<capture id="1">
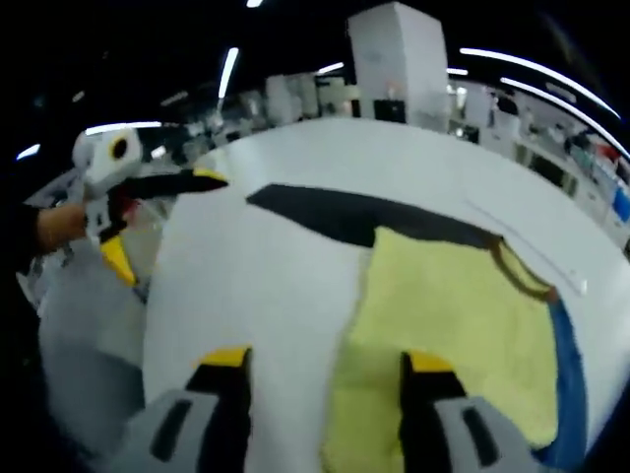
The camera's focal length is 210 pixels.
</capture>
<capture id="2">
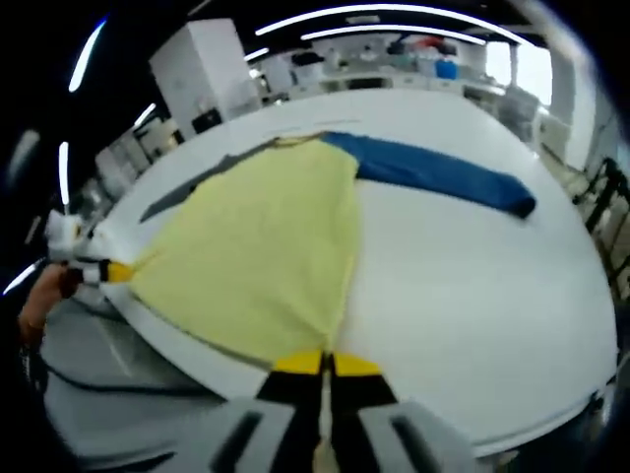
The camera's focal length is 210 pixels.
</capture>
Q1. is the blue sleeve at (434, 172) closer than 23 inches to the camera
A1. Yes.

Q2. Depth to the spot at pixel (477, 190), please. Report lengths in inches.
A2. 8.0 inches.

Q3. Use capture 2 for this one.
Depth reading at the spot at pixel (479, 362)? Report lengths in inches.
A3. 4.0 inches.

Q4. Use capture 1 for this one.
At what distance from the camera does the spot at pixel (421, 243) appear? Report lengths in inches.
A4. 9.7 inches.

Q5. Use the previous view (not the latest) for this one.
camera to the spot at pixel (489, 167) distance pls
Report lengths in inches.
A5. 17.6 inches.

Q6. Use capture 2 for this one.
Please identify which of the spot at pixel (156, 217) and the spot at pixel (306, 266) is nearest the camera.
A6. The spot at pixel (306, 266).

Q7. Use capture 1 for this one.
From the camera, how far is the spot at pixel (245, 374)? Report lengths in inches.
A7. 3.2 inches.

